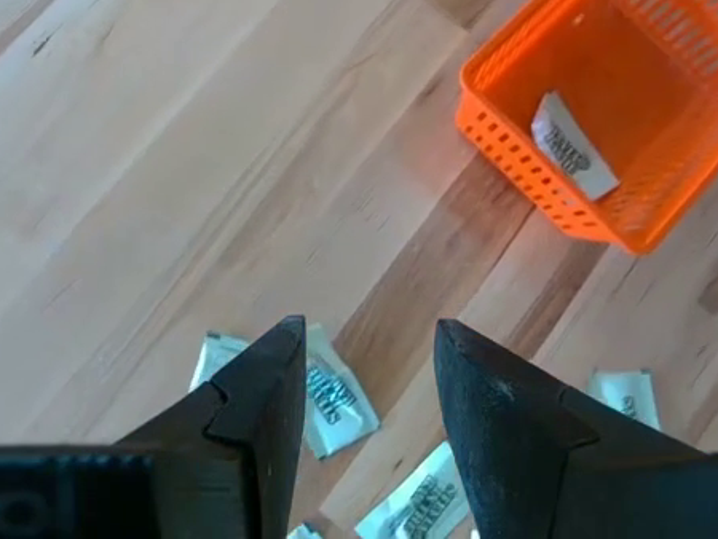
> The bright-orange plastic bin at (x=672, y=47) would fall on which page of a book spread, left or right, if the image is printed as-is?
Right.
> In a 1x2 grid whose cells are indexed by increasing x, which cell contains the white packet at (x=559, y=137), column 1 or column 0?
Column 1.
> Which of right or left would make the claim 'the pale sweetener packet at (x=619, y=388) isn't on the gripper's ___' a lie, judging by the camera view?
Right.
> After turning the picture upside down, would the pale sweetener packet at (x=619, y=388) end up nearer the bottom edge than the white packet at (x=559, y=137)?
No.
